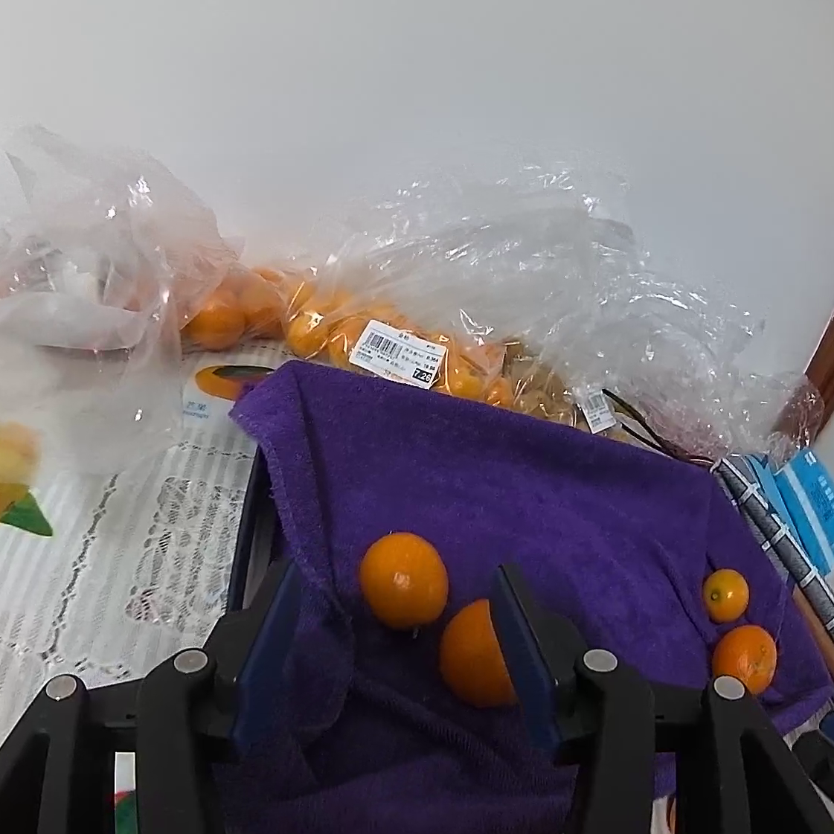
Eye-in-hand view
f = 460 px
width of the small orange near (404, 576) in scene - 3 centimeters.
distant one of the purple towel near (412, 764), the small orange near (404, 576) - The small orange.
